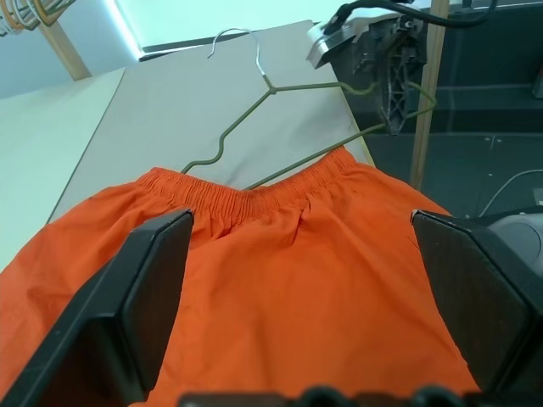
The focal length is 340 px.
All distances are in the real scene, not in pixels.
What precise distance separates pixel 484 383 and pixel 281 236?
0.219 metres

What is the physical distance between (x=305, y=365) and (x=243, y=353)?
0.041 m

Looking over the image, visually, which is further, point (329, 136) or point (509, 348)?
point (329, 136)

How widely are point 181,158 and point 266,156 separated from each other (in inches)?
4.46

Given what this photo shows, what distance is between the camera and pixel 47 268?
0.295 metres

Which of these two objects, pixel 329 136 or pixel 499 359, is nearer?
pixel 499 359

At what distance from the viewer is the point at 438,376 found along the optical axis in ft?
0.639

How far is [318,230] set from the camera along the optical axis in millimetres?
283

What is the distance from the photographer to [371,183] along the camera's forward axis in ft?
0.966

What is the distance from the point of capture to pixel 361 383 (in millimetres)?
200

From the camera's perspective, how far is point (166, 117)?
1.669 feet

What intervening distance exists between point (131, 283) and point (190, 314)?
0.659 ft

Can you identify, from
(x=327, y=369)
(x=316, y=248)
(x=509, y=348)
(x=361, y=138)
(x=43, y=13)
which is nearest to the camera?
(x=509, y=348)

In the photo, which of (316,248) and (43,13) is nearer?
(316,248)

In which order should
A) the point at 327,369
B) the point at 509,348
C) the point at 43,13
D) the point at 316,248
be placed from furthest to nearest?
the point at 43,13 > the point at 316,248 > the point at 327,369 > the point at 509,348

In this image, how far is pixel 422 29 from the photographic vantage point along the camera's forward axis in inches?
12.36

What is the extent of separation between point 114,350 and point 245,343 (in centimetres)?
17.6

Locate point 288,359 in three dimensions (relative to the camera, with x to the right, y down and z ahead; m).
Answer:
(0.012, 0.102, 0.218)

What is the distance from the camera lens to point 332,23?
0.334 meters

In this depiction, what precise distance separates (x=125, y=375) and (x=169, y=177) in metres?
0.310

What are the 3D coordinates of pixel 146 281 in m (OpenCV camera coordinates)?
(-0.025, 0.016, 0.068)

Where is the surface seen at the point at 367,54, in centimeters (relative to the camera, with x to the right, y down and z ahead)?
(9.9, -15.1, 33.3)

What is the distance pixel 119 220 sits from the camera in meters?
0.316
